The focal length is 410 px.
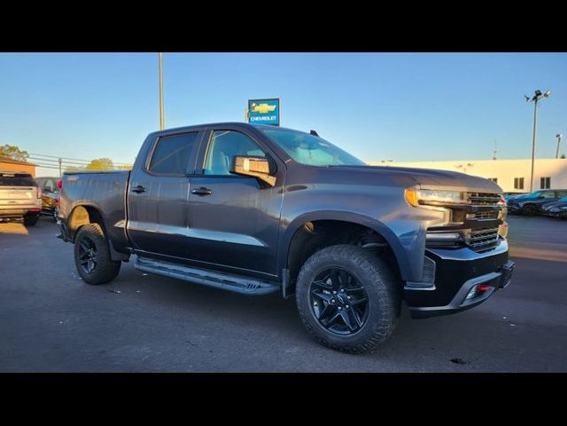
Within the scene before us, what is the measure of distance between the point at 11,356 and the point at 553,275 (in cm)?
716

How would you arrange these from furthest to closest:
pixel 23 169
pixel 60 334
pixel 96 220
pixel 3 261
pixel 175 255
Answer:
1. pixel 23 169
2. pixel 3 261
3. pixel 96 220
4. pixel 175 255
5. pixel 60 334

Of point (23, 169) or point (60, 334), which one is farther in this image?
point (23, 169)

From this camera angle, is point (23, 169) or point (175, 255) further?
point (23, 169)

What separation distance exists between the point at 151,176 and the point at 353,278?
2806 millimetres

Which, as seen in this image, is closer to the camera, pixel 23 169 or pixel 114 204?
pixel 114 204

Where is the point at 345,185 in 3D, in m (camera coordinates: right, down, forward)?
(0.51, -0.23, 3.37)

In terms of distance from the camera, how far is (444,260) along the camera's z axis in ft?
9.84

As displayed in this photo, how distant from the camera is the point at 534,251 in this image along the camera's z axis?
883cm

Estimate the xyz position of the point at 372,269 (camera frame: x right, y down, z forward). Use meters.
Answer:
(0.71, 0.45, 3.22)

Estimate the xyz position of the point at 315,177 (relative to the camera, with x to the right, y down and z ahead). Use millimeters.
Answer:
(281, -305, 3533)

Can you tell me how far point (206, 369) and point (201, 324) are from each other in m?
1.06

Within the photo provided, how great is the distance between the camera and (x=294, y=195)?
11.8 feet

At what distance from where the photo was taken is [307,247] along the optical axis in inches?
151

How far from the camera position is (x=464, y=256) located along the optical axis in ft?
9.96

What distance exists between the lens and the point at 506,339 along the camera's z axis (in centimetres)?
372

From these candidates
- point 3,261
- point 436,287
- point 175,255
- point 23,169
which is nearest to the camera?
point 436,287

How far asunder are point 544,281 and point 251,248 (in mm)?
4712

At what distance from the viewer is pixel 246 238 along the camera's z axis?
387cm

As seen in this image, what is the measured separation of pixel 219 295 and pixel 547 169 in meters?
52.1

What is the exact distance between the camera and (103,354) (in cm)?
335

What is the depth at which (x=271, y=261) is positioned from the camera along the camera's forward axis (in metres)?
3.73

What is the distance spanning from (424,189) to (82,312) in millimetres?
3792
